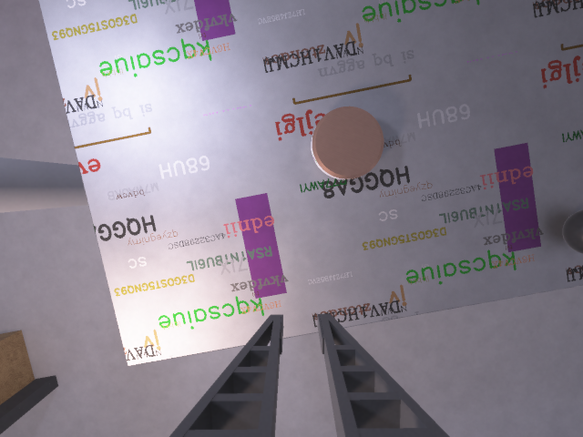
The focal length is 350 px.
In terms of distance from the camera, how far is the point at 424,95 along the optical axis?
1.426 feet

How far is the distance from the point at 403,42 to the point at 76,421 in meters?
1.779

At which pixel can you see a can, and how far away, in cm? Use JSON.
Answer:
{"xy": [347, 143], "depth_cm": 40.7}

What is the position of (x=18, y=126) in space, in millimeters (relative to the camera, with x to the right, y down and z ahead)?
(-1041, -353, 1326)

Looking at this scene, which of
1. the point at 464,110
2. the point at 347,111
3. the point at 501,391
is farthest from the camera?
the point at 501,391

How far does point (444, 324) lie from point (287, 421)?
744 millimetres

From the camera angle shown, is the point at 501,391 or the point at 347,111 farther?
the point at 501,391

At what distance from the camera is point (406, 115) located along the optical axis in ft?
1.435

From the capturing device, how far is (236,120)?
44.1 centimetres

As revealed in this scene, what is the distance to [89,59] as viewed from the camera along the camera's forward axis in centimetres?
43.8

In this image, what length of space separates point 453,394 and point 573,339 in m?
0.516

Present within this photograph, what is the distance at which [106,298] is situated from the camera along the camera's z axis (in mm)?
1382

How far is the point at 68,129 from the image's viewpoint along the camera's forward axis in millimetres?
1324

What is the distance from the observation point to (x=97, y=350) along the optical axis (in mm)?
1403

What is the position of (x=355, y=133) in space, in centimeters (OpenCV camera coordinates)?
(7.5, -9.9, 40.6)

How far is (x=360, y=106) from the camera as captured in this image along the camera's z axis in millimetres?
437

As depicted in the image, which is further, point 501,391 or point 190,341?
point 501,391

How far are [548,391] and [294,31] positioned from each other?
5.506ft
